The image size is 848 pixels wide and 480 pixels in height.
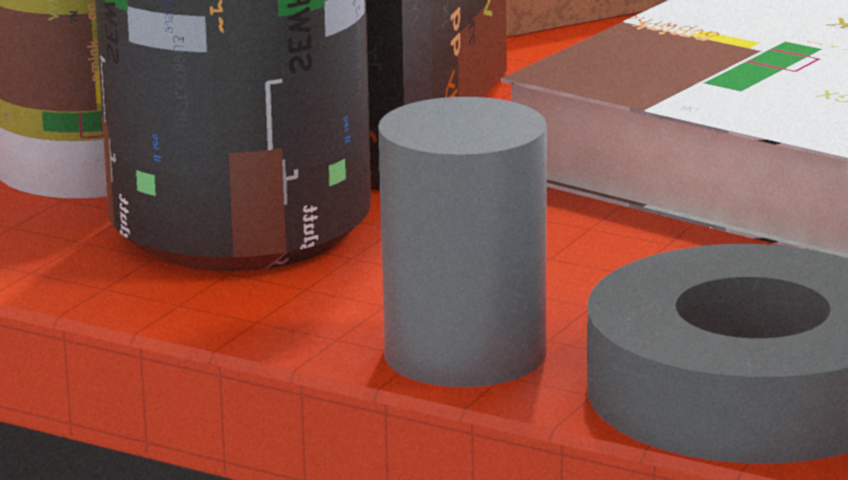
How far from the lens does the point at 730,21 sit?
2.476 feet

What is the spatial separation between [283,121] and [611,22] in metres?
0.207

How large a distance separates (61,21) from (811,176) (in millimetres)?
183

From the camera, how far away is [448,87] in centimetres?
74.3

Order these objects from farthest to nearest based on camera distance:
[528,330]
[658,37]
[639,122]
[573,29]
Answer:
[573,29]
[658,37]
[639,122]
[528,330]

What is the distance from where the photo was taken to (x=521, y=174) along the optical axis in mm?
598

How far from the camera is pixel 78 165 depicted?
0.713m

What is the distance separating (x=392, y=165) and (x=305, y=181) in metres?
0.065

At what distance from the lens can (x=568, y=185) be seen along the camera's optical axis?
716 mm

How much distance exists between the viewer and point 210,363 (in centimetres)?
62.9

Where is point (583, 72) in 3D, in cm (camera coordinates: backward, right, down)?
(-71.9, 4.0, -4.2)

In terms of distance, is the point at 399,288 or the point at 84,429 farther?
the point at 84,429

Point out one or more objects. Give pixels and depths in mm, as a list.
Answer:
- cylinder (464, 240): 598 mm

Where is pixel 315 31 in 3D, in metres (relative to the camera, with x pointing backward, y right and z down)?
(-0.651, -0.024, -0.047)

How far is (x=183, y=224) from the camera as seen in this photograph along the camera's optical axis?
0.663 meters

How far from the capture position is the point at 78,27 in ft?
2.295

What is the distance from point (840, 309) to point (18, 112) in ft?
0.732

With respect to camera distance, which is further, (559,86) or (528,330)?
(559,86)
